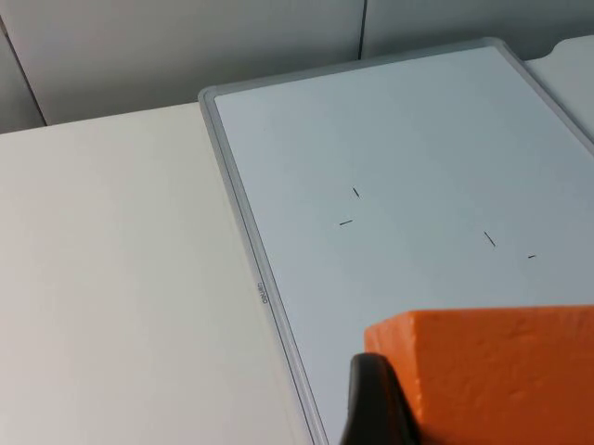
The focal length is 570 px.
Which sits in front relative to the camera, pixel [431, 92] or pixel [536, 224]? pixel [536, 224]
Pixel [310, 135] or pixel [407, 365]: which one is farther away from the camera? pixel [310, 135]
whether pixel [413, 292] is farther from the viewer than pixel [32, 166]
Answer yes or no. no
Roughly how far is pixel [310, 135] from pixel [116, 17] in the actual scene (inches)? 9 inches
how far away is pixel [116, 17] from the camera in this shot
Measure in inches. 24 inches
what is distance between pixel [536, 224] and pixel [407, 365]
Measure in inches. 19 inches
